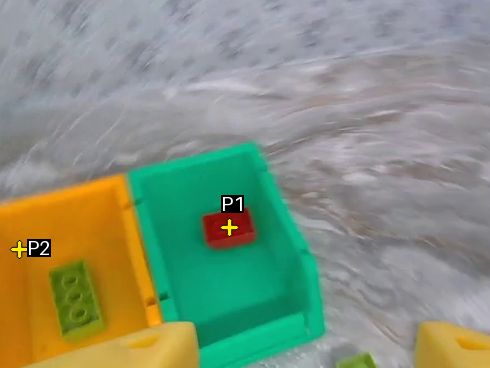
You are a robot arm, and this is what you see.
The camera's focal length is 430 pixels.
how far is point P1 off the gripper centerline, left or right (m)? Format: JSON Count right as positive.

{"right_m": -0.072}

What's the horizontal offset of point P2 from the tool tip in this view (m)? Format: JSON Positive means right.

{"right_m": -0.255}

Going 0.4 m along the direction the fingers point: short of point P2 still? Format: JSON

{"result": false}

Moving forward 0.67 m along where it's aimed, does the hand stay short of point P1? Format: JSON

{"result": false}

